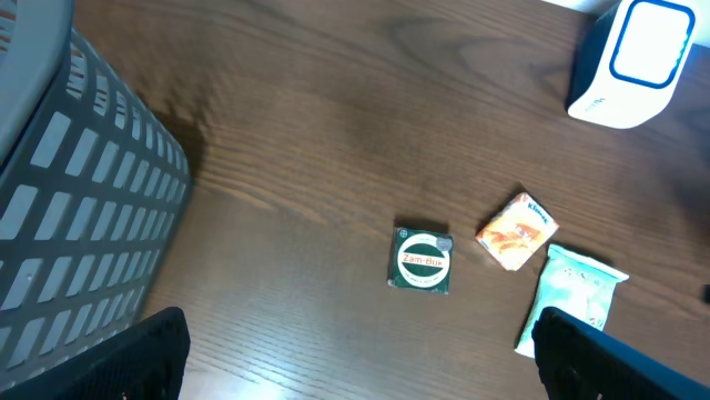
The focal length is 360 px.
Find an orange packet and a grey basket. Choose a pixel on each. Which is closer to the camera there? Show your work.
Orange packet: pixel (521, 228), depth: about 39.3 cm
Grey basket: pixel (97, 182), depth: about 21.2 cm
Compare the depths: 21.2 < 39.3
Closer: grey basket
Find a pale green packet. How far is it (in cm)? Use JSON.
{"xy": [578, 279], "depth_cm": 39.0}
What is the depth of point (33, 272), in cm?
18.3
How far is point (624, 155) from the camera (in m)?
0.444
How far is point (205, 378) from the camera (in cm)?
37.9
